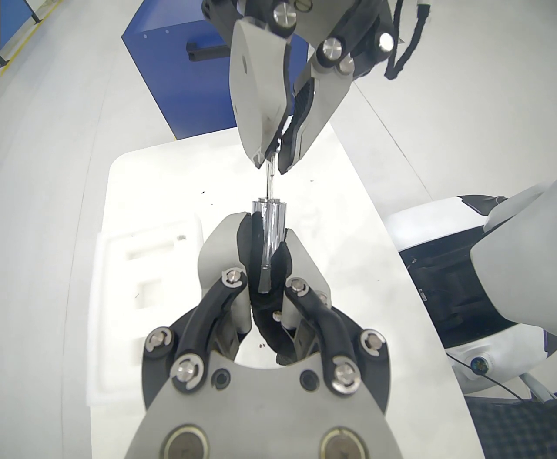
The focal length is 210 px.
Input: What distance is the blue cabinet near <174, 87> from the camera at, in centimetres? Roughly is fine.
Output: 51 cm, roughly.
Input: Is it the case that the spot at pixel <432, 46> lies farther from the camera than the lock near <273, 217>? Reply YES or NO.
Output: YES
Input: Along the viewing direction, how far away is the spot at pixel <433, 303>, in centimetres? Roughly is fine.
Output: The depth is 66 cm.
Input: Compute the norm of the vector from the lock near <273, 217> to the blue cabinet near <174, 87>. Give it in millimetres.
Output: The distance is about 593 mm.
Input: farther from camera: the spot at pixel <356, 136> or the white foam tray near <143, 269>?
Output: The spot at pixel <356, 136> is further.
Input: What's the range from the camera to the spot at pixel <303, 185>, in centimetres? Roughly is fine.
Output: I'd say 48 cm.
